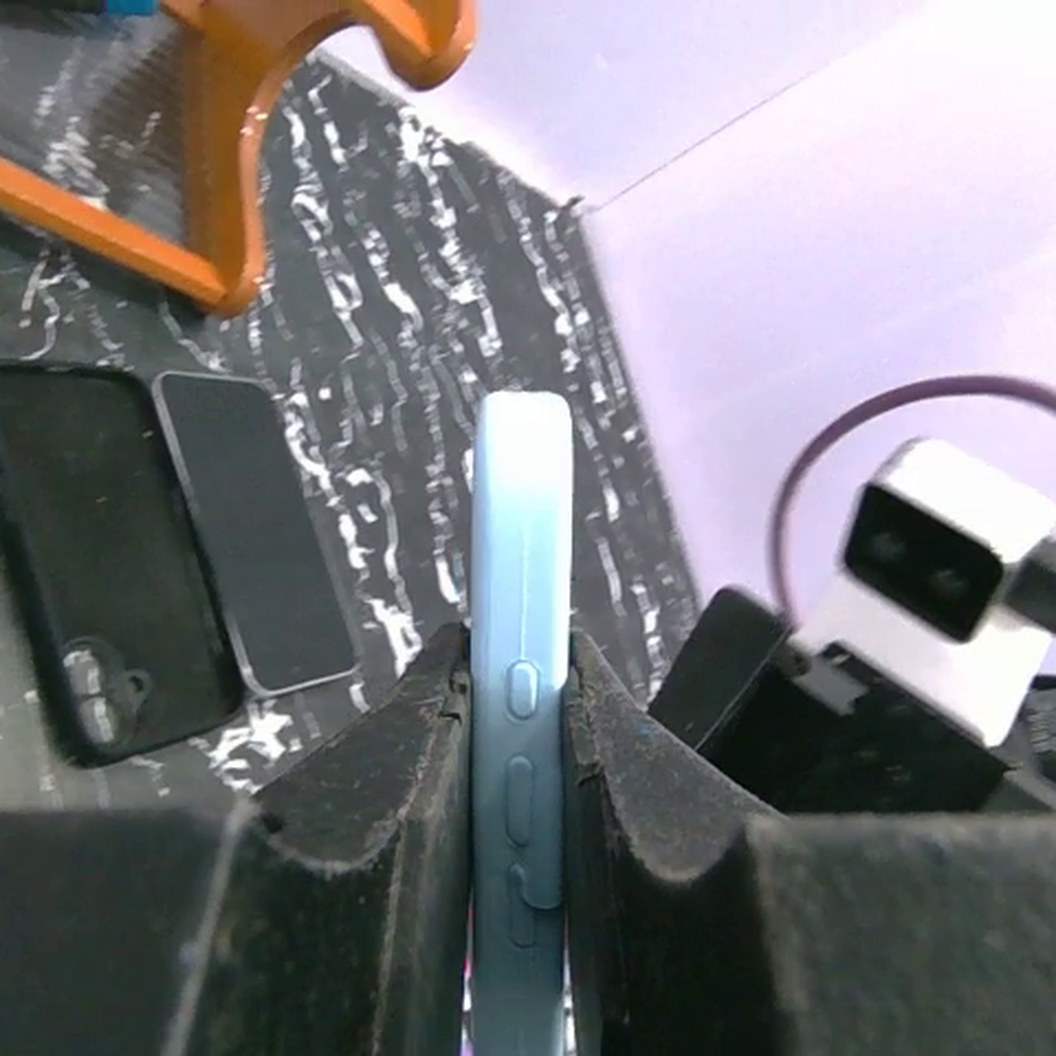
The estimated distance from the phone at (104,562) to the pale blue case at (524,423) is 29 cm.
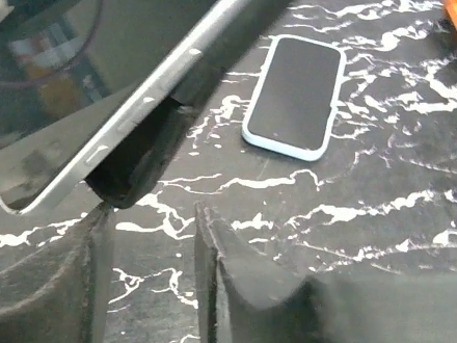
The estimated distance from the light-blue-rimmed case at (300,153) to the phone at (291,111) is 5 cm.
